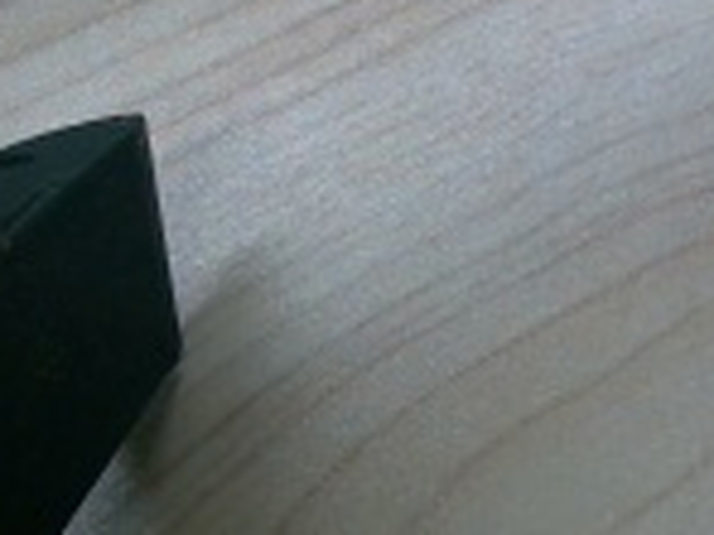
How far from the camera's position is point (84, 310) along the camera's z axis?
0.273 feet

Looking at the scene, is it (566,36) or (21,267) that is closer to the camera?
(21,267)

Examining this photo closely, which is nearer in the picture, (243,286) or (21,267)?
(21,267)

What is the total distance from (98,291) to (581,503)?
47 millimetres

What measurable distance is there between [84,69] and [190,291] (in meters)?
0.031

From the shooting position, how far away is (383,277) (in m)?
0.111

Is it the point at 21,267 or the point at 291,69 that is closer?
the point at 21,267

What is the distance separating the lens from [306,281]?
0.112 metres

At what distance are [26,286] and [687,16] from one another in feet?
0.247

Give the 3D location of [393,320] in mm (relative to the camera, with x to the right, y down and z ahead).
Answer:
(4, 5, 109)

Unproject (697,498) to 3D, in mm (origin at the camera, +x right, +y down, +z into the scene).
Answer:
(32, 22, 97)

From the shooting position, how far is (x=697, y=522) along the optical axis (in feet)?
0.316

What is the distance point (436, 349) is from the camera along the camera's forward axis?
0.107m

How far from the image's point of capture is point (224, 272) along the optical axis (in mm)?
114

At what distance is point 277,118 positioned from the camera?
0.391 ft

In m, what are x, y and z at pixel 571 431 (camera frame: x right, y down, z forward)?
(0.021, 0.016, 0.101)

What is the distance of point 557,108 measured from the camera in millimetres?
113

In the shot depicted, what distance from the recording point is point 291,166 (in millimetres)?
117

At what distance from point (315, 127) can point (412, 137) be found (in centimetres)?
1.1
